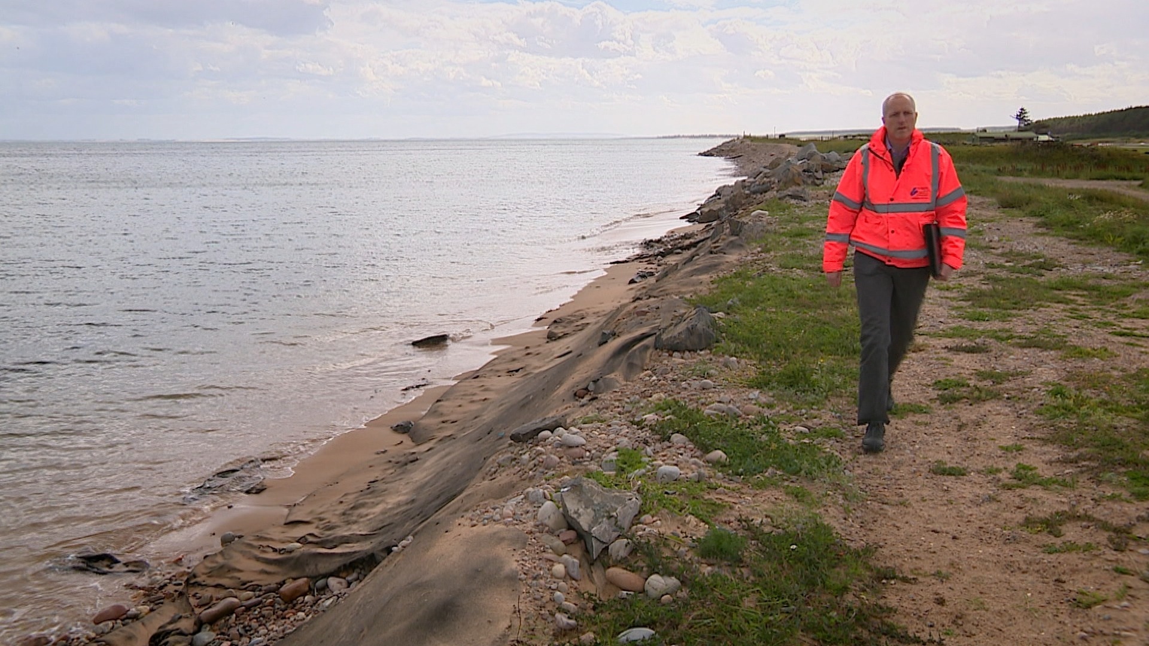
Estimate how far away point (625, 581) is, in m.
3.64
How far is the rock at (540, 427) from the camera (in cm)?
574.2
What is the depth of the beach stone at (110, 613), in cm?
543.0
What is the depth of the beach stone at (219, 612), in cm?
521.5
